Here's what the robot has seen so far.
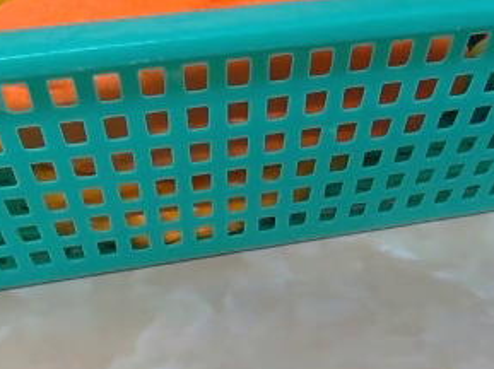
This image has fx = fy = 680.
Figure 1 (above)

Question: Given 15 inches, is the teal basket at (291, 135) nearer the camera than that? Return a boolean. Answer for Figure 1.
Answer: true

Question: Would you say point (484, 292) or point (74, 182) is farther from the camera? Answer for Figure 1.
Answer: point (484, 292)

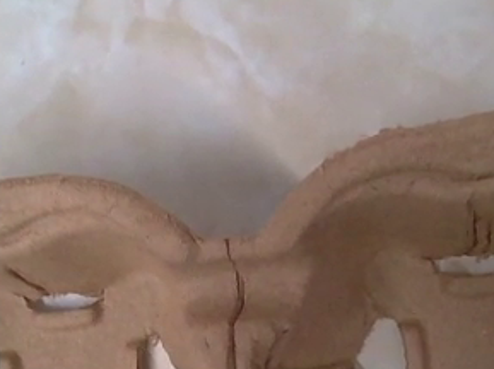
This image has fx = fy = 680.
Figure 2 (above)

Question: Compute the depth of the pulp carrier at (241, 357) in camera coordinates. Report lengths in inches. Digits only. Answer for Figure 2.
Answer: 5.5

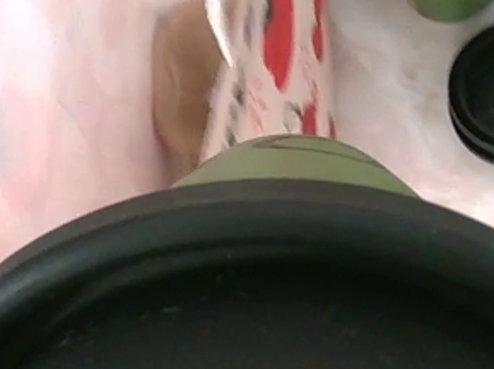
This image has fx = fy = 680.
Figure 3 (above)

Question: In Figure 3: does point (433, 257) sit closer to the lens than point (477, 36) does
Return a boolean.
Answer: true

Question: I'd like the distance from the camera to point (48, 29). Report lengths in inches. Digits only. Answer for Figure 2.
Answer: 8.1

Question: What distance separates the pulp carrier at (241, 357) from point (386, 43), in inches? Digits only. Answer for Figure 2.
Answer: 3.7

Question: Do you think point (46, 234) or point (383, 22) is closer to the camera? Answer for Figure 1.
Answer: point (383, 22)

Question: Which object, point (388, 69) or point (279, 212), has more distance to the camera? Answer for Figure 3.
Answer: point (388, 69)

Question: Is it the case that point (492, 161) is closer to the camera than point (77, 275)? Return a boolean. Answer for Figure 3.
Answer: false

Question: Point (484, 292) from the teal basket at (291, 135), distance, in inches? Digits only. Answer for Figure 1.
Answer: 3.7

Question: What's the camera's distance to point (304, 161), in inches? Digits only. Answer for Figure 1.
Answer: 8.3

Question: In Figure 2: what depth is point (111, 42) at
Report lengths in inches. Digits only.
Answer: 7.9

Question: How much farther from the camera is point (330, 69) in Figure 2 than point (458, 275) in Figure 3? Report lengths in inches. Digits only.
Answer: 4.8

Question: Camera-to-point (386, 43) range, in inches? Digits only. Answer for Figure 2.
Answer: 7.3

